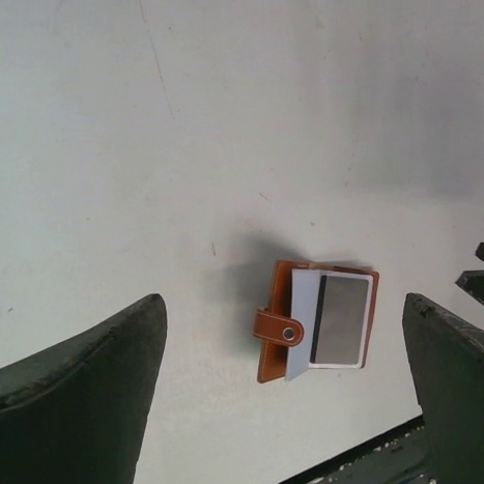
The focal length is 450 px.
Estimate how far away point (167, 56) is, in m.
0.346
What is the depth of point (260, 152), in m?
0.396
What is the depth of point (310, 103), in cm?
42.1
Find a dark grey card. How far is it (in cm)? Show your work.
Location: (339, 326)
Endpoints: (335, 363), (346, 278)
Size in the image = √((346 − 335)² + (363 − 278)²) = 86 px
Physical size ≈ 8.4 cm
Distance = focal length × physical size / size in the image = 450 × 8.4 / 86 = 44.0 cm
